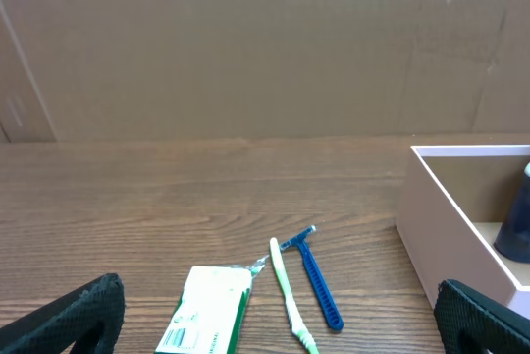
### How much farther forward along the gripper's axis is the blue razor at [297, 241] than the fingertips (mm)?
Around 212mm forward.

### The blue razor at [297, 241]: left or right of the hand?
The blue razor at [297, 241]? right.

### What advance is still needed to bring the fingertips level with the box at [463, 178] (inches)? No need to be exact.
About 9in along the axis.

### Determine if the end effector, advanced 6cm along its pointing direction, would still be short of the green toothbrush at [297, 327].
yes

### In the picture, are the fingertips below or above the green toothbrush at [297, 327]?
In the picture, the fingertips are above the green toothbrush at [297, 327].

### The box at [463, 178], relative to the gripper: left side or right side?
I'd say right.

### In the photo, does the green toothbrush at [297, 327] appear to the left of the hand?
no

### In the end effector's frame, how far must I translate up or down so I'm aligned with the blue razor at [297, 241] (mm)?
Go 143mm down.

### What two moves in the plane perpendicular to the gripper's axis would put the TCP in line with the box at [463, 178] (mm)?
Shift 197mm right and 80mm down.

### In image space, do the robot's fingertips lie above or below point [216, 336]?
The robot's fingertips appear above point [216, 336] in the picture.

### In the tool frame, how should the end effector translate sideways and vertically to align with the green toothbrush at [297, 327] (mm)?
Move the gripper 13mm right and 150mm down.

